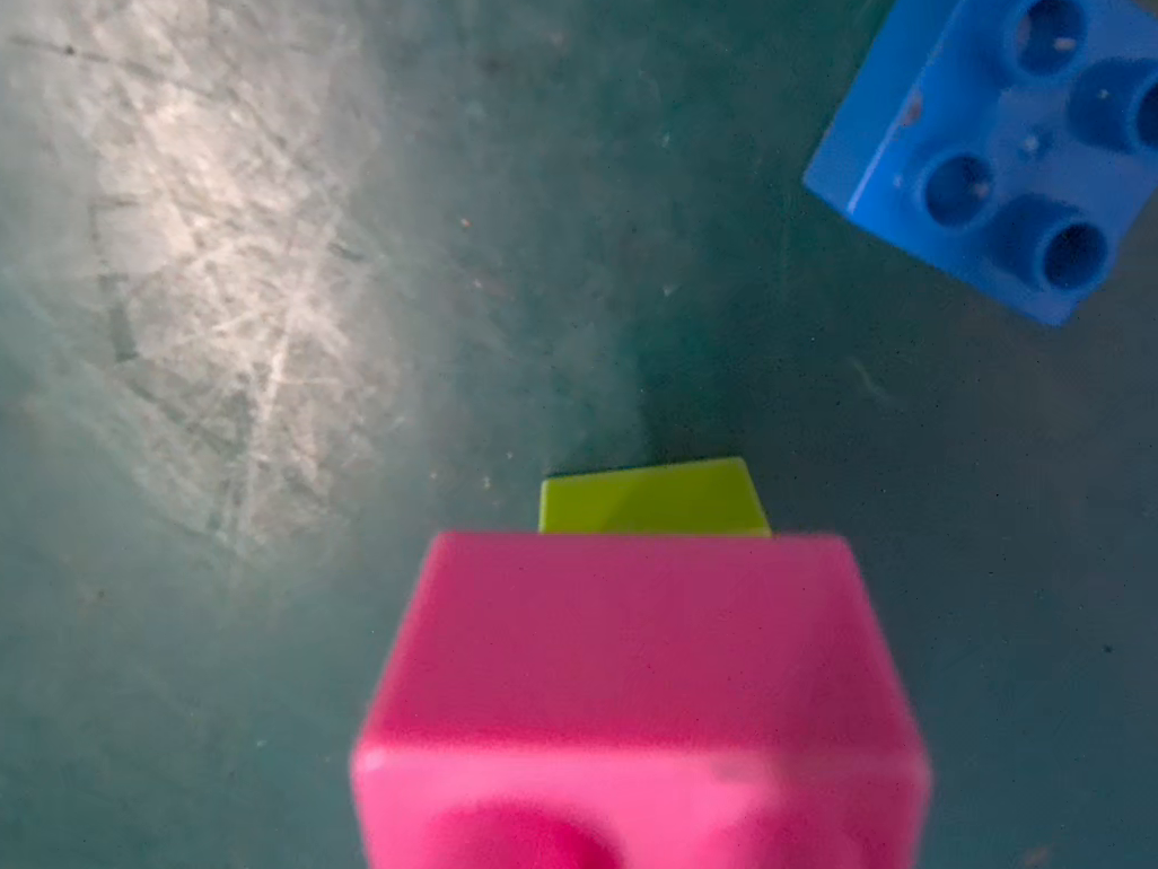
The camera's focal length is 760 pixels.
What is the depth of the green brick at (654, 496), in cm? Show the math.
Actual span: about 3.2 cm
Edges: (541, 496), (757, 496)
Span in the image = 757 - 541 = 216 px
Distance from the camera = focal length * actual span / span in the image = 760 * 3.2 / 216 = 11.3 cm
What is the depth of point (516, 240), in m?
0.104
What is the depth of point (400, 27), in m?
0.094
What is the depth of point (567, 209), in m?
0.103
